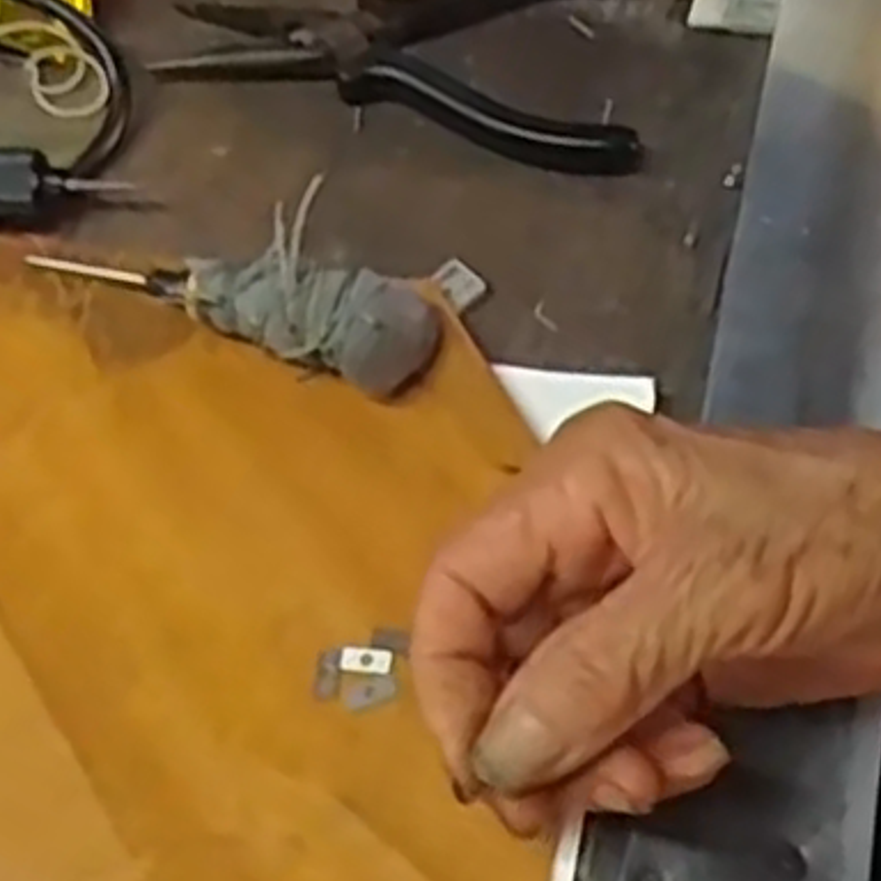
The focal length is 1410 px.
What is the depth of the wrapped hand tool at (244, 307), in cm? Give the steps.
Edges: (34, 254), (401, 393)
Physical size across the line of sight ≈ 10.5 cm
Size in the image = √((401 − 34)² + (393 − 254)²) = 392 px
Distance = focal length × physical size / size in the image = 1410 × 10.5 / 392 = 37.8 cm
